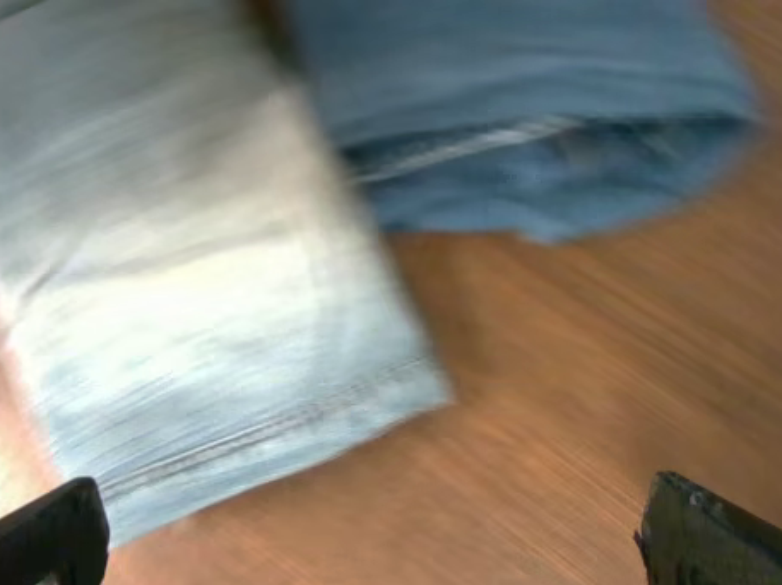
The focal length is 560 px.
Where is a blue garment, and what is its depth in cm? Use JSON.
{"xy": [536, 118], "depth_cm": 23.5}
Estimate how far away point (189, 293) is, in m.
0.231
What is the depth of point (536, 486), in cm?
25.2
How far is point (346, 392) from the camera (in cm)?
22.5
